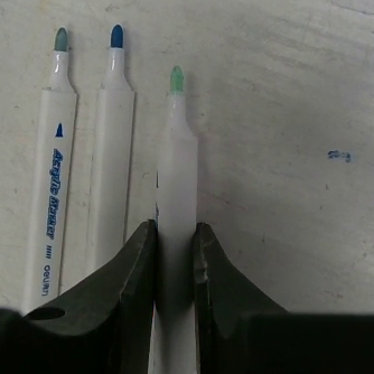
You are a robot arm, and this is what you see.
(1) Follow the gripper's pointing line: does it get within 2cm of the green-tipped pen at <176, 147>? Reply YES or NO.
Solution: NO
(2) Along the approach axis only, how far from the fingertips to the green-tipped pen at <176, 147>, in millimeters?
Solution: 10mm
